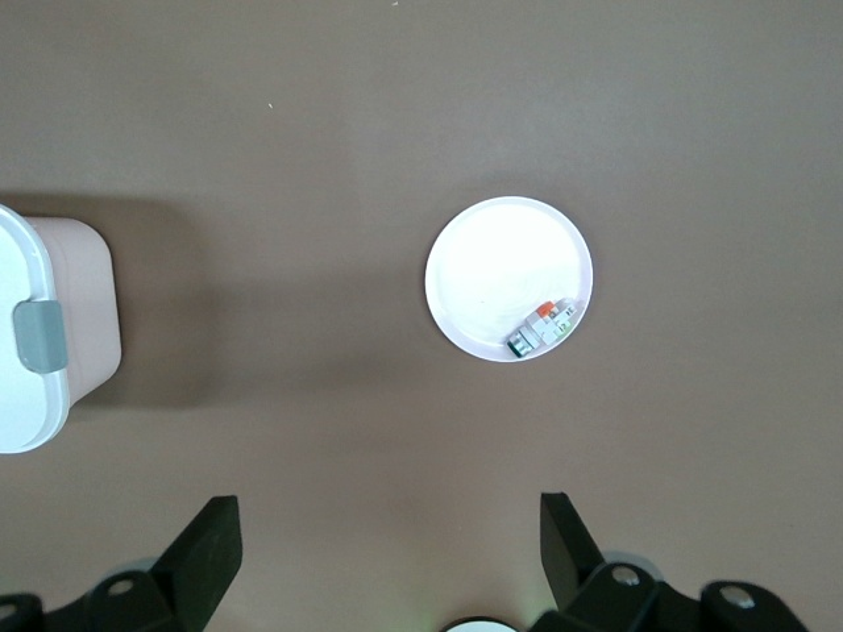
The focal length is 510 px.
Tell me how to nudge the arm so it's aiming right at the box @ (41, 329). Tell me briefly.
32.4cm to the left and 1.7cm up, roughly.

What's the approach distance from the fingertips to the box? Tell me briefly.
About 28.8cm along the axis.

